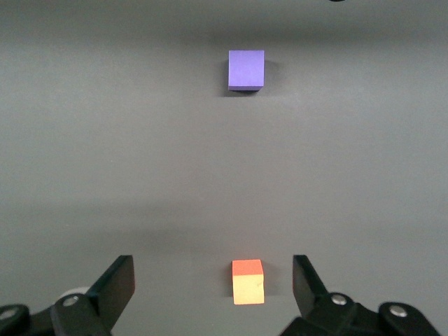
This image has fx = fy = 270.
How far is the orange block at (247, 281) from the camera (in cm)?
52.3
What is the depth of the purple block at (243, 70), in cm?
47.6
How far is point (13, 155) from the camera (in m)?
0.550
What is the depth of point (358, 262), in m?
0.580
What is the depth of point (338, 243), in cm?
57.4
